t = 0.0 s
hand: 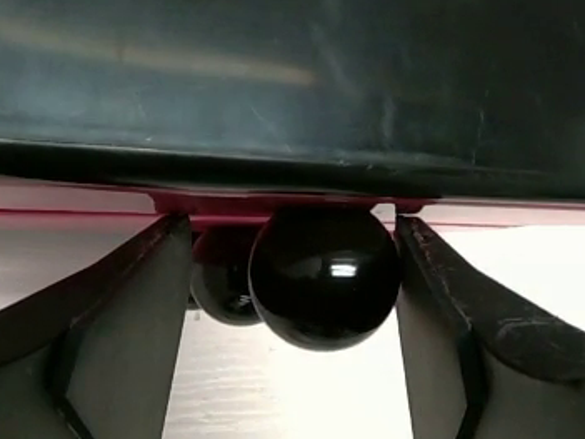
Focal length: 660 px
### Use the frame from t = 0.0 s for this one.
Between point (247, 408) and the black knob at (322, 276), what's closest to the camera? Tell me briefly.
The black knob at (322, 276) is in front.

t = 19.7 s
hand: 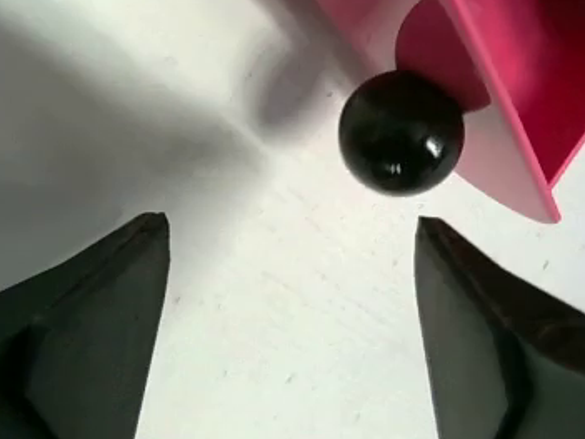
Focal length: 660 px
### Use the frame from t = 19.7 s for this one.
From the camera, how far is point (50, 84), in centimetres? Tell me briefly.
The camera is 12.8 cm from point (50, 84).

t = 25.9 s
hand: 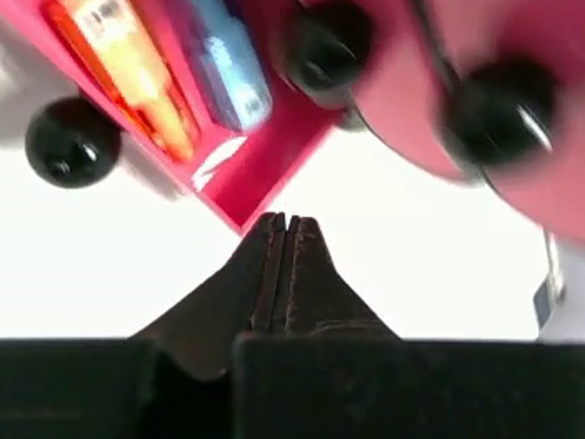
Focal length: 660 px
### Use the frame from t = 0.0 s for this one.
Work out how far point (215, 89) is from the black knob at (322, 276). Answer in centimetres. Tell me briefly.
Close to 4.4 cm.

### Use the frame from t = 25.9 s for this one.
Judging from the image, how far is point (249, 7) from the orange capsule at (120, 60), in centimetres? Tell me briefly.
approx 5.7 cm

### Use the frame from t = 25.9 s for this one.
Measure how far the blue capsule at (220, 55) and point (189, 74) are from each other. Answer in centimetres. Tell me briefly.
About 1.8 cm apart.

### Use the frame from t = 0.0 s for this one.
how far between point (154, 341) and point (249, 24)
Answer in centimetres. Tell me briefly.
Straight line: 5.9 cm.

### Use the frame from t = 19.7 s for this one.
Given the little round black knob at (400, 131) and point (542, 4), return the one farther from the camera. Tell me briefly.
I'd go with point (542, 4).

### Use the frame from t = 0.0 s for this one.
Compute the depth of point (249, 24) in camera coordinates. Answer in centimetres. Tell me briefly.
Point (249, 24) sits about 10.2 cm away.

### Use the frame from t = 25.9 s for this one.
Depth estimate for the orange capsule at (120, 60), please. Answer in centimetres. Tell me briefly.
22.3 cm.

